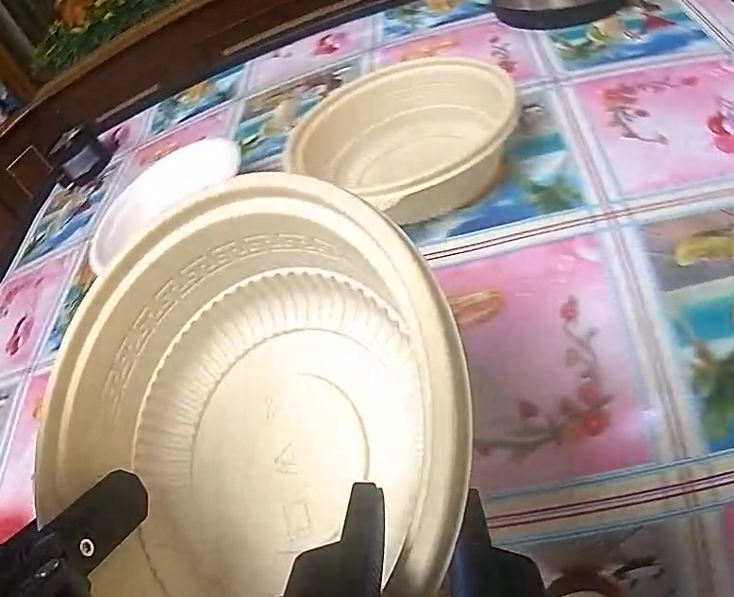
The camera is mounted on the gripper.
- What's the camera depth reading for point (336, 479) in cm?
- ~16.5 cm
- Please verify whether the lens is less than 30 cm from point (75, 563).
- yep
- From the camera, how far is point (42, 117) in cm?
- ~137.3 cm
